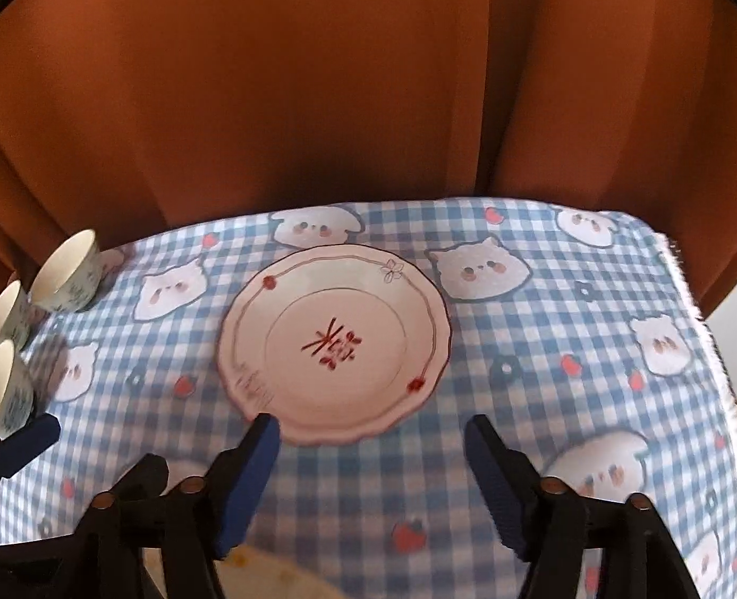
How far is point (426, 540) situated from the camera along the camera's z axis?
0.165 m

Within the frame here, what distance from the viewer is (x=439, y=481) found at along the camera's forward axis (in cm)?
19.1

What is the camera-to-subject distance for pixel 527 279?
0.981ft

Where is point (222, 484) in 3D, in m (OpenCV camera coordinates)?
(-0.039, 0.048, 0.070)

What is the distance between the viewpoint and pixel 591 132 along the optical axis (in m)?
0.284

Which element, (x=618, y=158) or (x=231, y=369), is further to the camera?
(x=618, y=158)

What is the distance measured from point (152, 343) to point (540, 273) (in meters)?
0.398

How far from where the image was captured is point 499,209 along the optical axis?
0.347 m

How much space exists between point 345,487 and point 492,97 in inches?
14.97

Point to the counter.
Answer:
(560, 407)

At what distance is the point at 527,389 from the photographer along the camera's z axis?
0.228 meters

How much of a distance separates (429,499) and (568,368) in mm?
160

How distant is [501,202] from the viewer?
35.0cm

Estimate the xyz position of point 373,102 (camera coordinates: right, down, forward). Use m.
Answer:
(0.004, -0.191, 0.275)

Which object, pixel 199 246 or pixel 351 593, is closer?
pixel 351 593

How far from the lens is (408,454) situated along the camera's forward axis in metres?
0.204

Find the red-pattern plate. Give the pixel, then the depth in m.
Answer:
(334,349), 0.252 m

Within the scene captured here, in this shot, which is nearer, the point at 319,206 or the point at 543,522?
the point at 543,522

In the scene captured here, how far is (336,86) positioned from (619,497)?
427 mm
